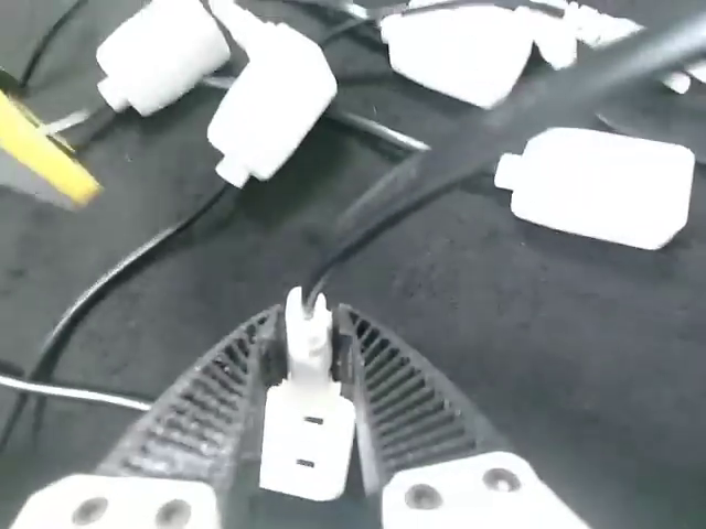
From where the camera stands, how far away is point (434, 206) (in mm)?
190

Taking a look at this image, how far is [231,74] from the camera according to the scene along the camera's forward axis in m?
0.234

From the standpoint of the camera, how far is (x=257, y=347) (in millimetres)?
112

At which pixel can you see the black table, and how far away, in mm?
(530, 332), 167 mm

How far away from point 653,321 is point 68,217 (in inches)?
9.19

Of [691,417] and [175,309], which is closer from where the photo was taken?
[691,417]

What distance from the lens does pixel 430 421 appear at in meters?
0.091

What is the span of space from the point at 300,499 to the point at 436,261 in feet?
0.303

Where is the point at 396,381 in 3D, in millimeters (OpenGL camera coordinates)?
(10, -25, -102)

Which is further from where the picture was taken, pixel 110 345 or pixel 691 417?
pixel 110 345

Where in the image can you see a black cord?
[366,234]

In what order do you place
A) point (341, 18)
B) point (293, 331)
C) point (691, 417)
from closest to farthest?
point (293, 331)
point (691, 417)
point (341, 18)

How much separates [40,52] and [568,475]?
12.26 inches

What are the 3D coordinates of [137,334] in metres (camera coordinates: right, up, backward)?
(-0.081, -0.030, -0.196)

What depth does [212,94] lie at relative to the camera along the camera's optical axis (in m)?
0.233

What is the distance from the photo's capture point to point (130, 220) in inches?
8.52

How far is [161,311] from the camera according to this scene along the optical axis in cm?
19.7

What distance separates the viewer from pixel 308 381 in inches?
5.11

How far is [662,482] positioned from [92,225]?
23.0 cm
